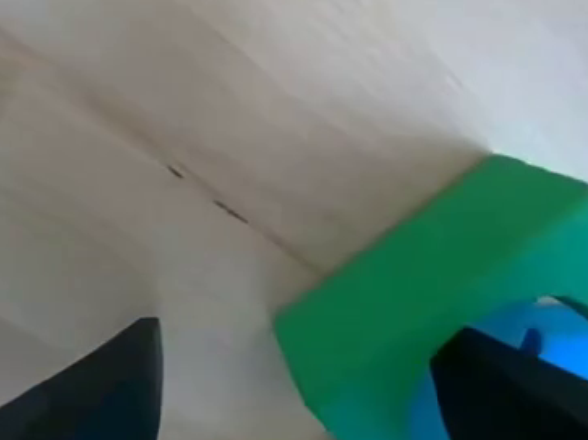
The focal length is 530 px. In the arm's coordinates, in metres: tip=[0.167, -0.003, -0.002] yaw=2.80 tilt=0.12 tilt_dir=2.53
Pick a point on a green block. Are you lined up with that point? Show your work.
Green block: pixel (449, 316)
Going straight down, the gripper lands at: (310, 347)
Offset right in the picture ≈ 0.021 m
Offset up in the picture ≈ 0.015 m
Picture right, in the arm's axes = (cos(yaw), sin(yaw)) = (cos(2.80), sin(2.80)) = (-0.942, 0.335)
Picture up, in the arm's axes = (-sin(yaw), cos(yaw)) = (-0.335, -0.942)
Move = offset right * picture right + offset up * picture up = 0.021 * (-0.942, 0.335) + 0.015 * (-0.335, -0.942) = (-0.025, -0.007) m
Goal = tip + move = (0.167, -0.003) + (-0.025, -0.007) = (0.142, -0.010) m
Distance to move = sqrt((-0.025)^2 + (-0.007)^2) = 0.026 m
Lined up (within 0.02 m)? 0.026 >= 0.02, so no
